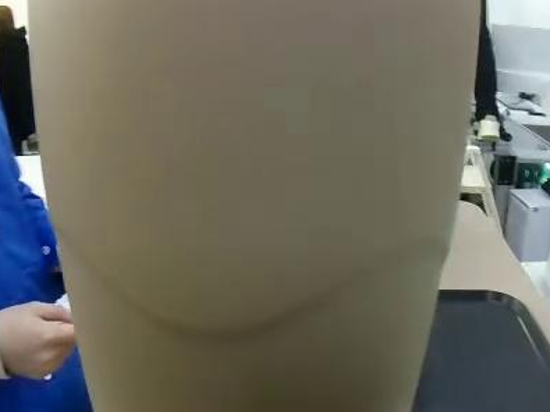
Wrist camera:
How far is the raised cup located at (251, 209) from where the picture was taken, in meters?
Approximately 0.060 m

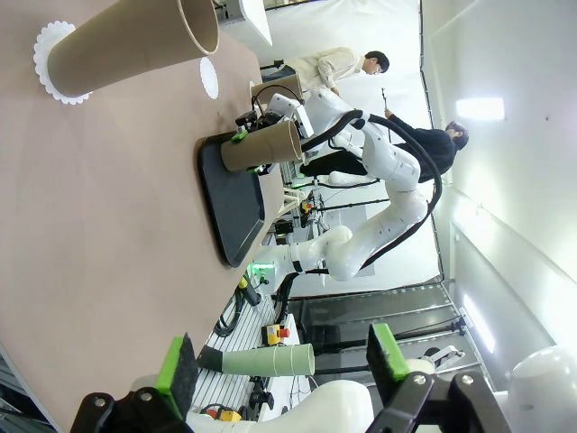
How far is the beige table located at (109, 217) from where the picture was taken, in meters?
Approximately 0.313 m

